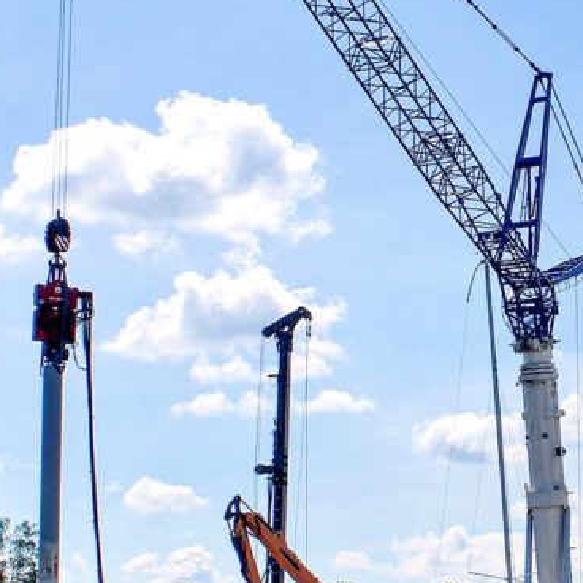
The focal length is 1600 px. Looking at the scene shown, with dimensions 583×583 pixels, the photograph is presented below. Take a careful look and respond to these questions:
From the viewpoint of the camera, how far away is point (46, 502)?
202ft

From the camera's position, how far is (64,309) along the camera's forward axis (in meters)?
63.7

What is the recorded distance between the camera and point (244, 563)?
79965 millimetres

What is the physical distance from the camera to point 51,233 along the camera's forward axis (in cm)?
6424

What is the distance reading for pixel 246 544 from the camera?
80323 millimetres

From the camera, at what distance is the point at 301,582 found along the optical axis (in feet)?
262

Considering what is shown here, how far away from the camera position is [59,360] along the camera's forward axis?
208 ft

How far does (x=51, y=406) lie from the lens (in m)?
63.0
